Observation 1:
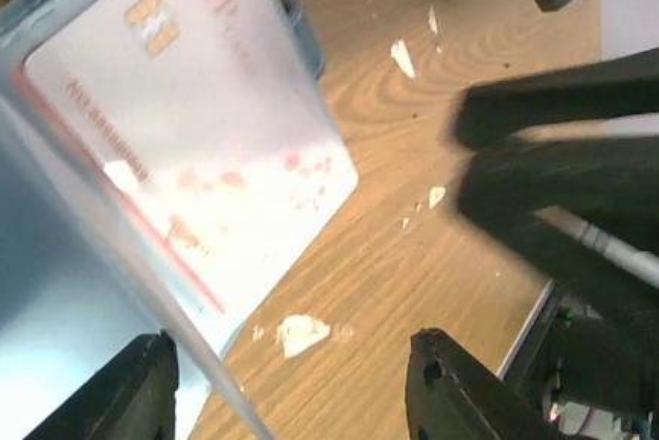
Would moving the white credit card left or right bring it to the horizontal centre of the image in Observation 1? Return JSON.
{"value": "right"}

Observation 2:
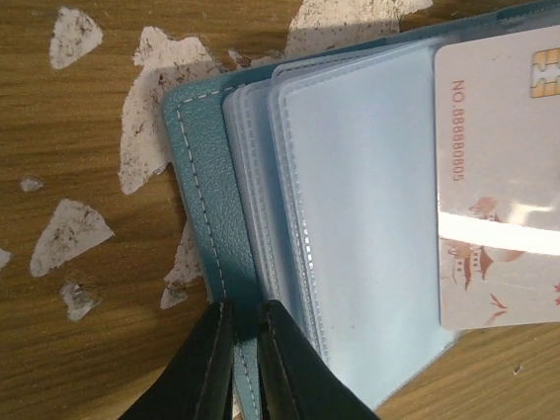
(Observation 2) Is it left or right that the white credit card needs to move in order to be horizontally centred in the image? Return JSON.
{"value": "left"}

